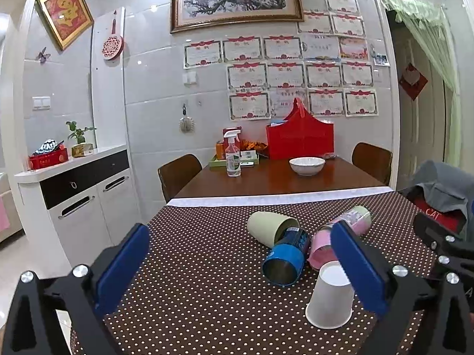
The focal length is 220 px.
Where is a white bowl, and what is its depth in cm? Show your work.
Position in the image: (307, 166)
Edge pixels: (290, 166), (323, 166)
Apparent span = 323 - 290 = 33 px
Actual span ~ 15.1 cm
Distance = focal length * actual span / apparent span = 220 * 15.1 / 33 = 100.7 cm
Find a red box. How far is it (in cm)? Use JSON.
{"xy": [300, 137], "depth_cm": 129.5}
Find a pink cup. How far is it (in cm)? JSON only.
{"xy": [321, 250], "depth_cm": 34.7}
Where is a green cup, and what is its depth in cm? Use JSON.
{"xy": [269, 226], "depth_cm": 43.2}
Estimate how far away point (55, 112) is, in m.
1.112
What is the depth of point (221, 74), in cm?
144.0
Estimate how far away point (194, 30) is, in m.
1.379
